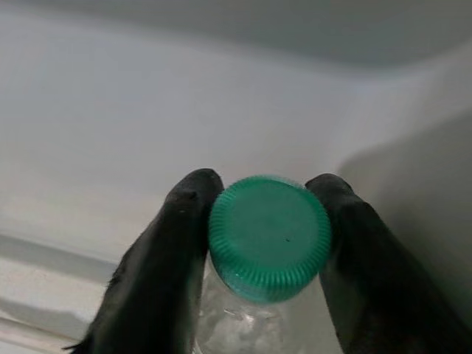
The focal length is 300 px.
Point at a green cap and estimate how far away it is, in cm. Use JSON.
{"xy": [271, 232], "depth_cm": 7.5}
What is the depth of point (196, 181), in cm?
8.7
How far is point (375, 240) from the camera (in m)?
0.065
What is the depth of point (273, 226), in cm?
7.6
